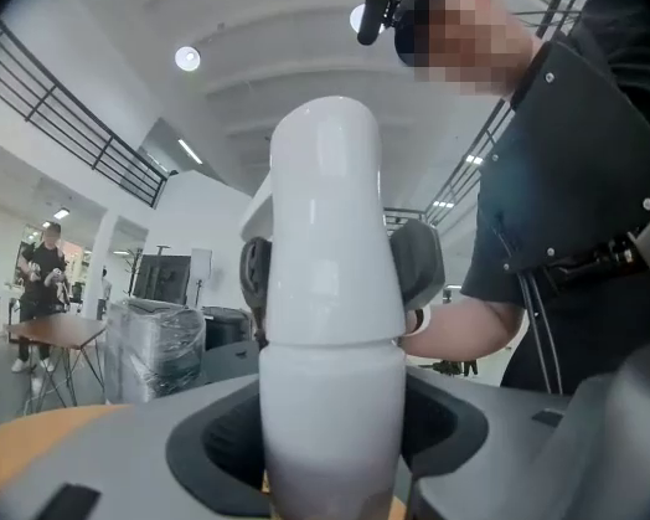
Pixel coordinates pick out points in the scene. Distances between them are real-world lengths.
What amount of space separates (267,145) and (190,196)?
4726 millimetres

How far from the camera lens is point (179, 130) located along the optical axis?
194.63 inches

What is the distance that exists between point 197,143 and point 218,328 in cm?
740.8

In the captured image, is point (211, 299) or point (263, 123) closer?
point (211, 299)

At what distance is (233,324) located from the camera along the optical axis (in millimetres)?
2345

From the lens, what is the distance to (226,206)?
4207 millimetres

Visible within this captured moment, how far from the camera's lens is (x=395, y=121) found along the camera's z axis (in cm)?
572.5

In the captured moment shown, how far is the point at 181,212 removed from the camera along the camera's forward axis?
4370 millimetres

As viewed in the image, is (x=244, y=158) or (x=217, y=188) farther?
(x=244, y=158)

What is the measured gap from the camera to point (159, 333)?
1.215 meters

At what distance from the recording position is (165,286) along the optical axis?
3.174 meters

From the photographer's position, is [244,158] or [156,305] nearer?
[156,305]

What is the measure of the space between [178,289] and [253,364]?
9.795 feet

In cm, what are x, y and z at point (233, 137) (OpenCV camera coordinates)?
(-404.3, -553.0, 714.5)

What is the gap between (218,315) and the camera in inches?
88.85

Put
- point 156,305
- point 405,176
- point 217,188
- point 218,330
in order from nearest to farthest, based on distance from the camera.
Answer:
point 156,305 < point 218,330 < point 217,188 < point 405,176

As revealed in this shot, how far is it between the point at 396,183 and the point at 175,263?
30.622 feet

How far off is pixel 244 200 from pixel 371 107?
17.456 feet

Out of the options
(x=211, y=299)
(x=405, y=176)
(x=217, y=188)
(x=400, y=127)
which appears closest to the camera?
(x=211, y=299)

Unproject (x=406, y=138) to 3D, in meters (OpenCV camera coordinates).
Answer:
(3.103, -4.777, 6.276)

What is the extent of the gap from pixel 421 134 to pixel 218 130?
8150 mm

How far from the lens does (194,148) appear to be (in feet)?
19.107

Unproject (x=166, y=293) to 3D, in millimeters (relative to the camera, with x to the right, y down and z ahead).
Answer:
(-3246, 631, 3133)
